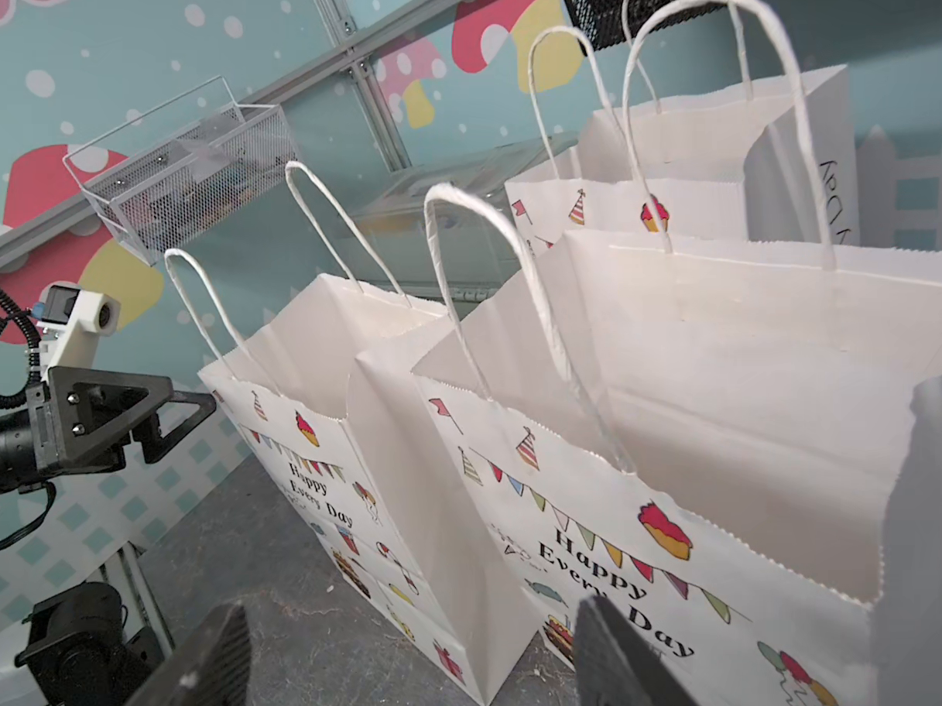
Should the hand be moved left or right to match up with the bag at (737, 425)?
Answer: right
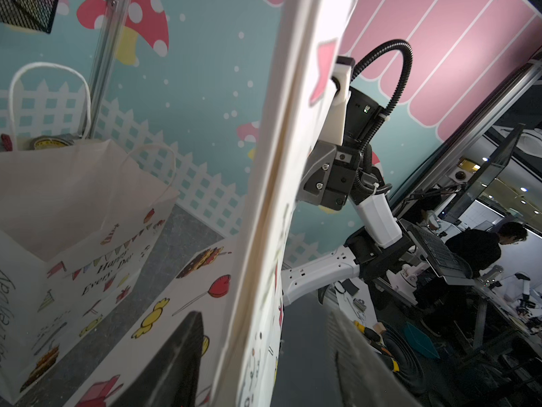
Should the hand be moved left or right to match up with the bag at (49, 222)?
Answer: left
